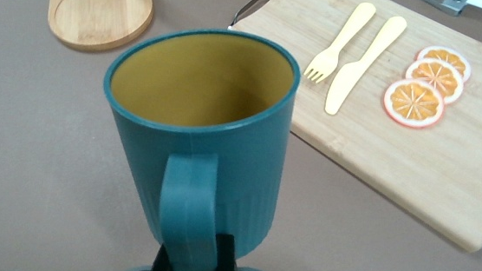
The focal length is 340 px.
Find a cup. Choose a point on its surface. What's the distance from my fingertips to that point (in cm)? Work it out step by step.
Where the fingertips would meet: pixel (198, 267), depth ≈ 16.4 cm
Cup: pixel (202, 97), depth ≈ 16.8 cm
Ahead = object depth − fingertip depth = 16.8 − 16.4 = 0.4 cm
Right of the fingertips ≈ 0.2 cm
Down from the fingertips ≈ -8.3 cm
Distance = √(ahead² + right² + down²) = √(0.4² + 0.2² + (-8.3)²) = 8.3 cm
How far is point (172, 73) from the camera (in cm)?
15.9
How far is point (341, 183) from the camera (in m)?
0.322
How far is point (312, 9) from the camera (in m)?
0.424
